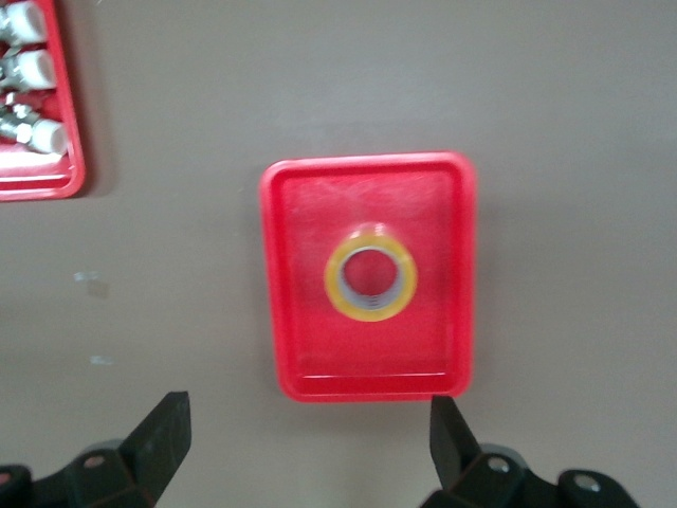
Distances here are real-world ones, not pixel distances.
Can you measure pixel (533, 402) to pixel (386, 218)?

343 millimetres

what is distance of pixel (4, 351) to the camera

614 millimetres

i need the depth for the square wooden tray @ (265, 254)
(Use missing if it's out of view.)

missing

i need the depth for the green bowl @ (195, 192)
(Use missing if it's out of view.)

missing

